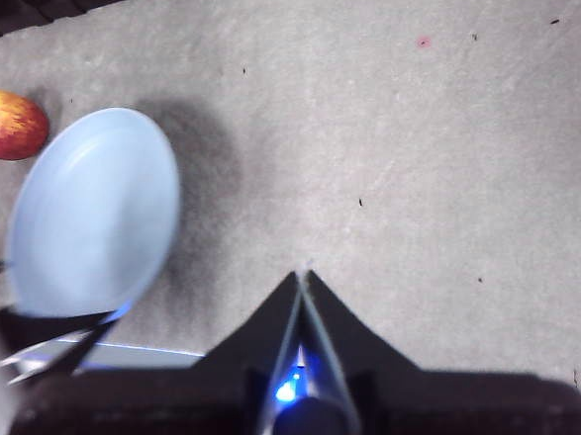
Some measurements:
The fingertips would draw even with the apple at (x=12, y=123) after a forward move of 336 mm.
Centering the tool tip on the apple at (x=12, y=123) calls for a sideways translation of 295 mm to the left.
